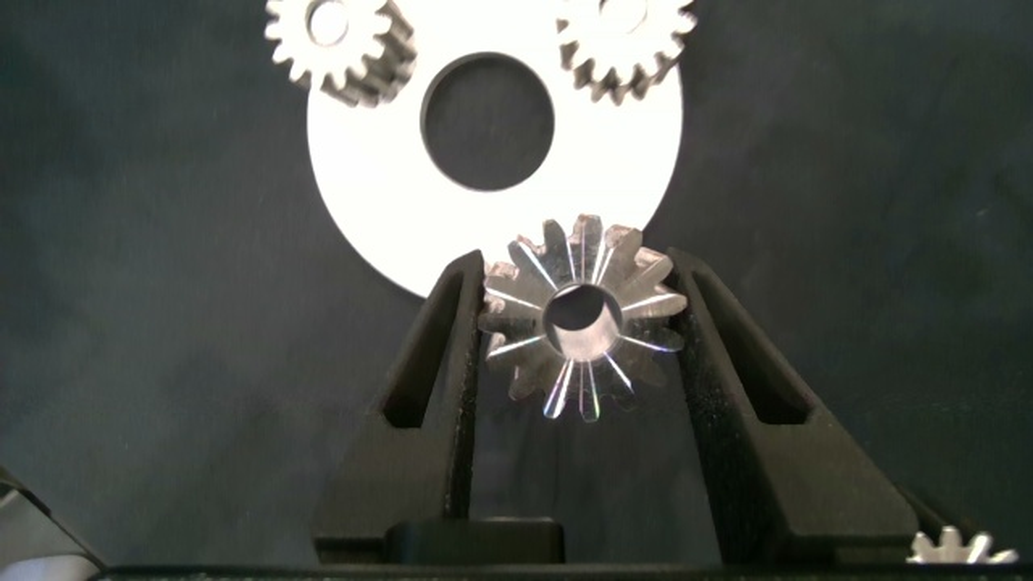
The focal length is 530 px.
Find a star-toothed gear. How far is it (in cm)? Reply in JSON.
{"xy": [583, 362], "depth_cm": 10.4}
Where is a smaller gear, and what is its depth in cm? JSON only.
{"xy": [941, 554], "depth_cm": 17.9}
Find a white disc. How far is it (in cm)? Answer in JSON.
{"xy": [414, 220], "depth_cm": 19.8}
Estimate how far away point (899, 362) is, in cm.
19.0
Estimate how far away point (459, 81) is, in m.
0.194
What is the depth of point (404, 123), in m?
0.193
